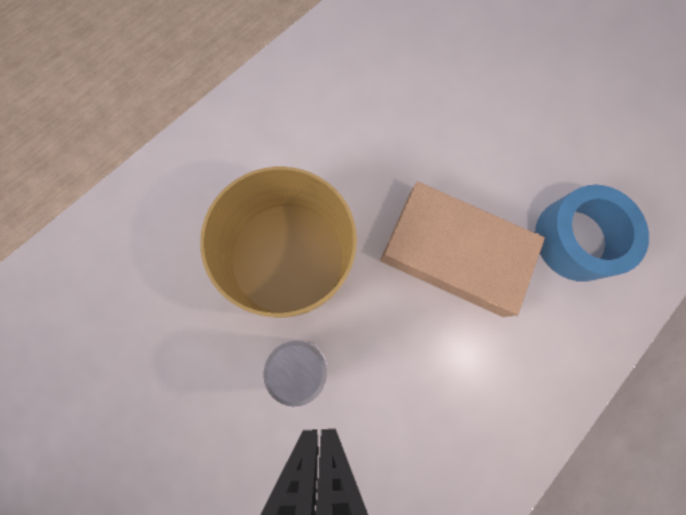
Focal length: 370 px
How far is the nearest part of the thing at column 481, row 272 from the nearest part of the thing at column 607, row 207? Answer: Roughly 0.011 m
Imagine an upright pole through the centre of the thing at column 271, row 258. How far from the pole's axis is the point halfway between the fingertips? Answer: Roughly 0.134 m
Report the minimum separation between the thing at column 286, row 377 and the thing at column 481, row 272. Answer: Roughly 0.128 m
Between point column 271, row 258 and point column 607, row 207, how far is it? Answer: Roughly 0.422 m
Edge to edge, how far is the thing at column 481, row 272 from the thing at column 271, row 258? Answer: Roughly 0.040 m
